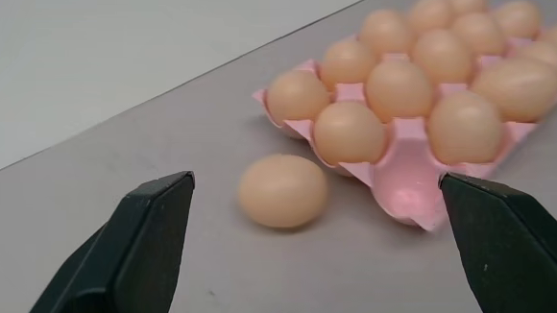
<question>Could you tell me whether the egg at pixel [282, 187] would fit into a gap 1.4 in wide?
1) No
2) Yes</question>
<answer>1) No</answer>
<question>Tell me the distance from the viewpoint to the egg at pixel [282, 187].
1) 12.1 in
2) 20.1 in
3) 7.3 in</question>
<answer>3) 7.3 in</answer>
